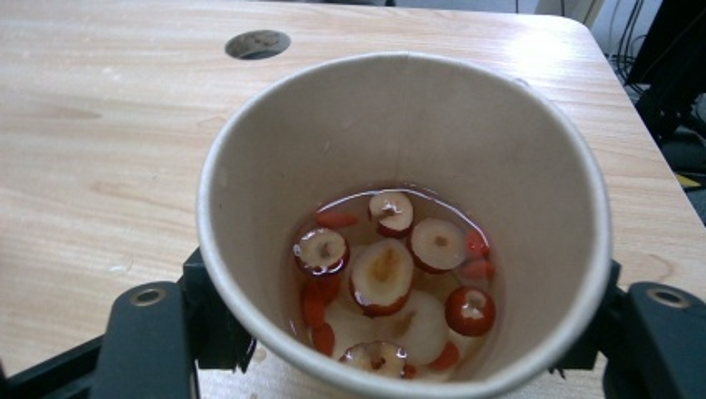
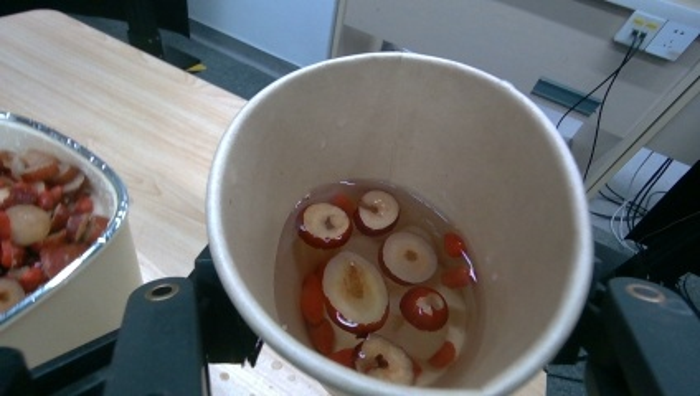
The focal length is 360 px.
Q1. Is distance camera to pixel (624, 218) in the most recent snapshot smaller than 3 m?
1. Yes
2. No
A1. 1.

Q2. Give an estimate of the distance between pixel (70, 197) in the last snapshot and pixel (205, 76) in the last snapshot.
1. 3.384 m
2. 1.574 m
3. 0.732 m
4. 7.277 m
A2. 2.

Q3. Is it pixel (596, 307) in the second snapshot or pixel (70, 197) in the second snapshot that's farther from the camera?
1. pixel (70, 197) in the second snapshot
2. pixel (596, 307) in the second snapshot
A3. 1.

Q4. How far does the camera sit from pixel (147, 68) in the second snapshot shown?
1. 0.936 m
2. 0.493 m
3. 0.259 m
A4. 2.

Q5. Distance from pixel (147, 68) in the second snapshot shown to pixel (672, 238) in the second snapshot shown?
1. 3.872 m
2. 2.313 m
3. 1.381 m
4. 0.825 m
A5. 3.

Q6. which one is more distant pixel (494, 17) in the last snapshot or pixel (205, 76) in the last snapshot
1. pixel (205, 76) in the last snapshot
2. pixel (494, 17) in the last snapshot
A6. 1.

